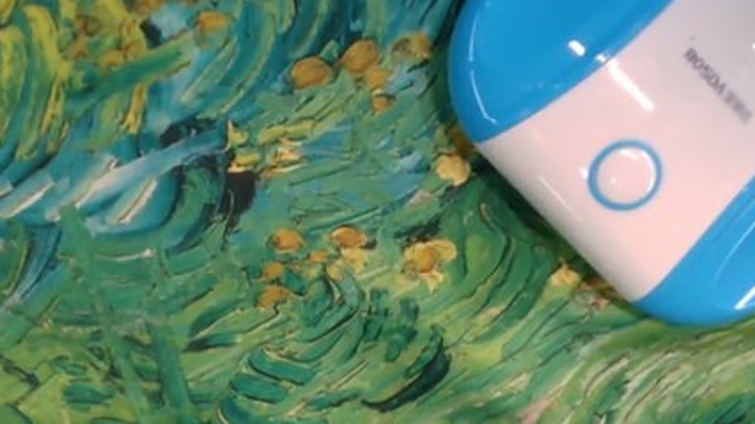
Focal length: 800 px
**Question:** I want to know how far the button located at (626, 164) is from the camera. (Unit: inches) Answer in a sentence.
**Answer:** In camera coordinates, the button located at (626, 164) has a depth of 11.9 in.

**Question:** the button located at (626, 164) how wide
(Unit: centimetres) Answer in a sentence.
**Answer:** The button located at (626, 164) is roughly 2.7 cm across.

